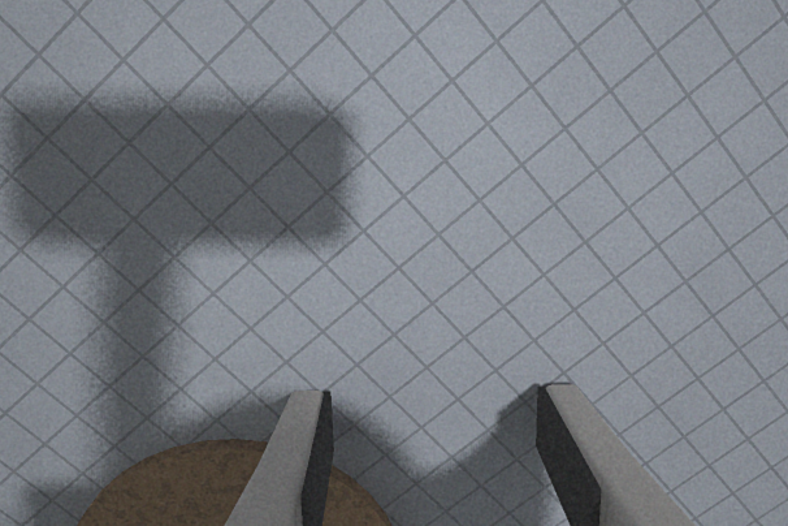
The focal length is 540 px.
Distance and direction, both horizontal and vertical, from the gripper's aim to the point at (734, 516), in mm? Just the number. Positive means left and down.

[-87, +35]

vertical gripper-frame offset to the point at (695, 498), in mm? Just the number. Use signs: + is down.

+29

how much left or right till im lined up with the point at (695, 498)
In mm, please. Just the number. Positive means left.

-75

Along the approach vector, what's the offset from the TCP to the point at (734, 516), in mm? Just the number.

6

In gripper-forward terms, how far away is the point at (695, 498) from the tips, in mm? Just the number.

6

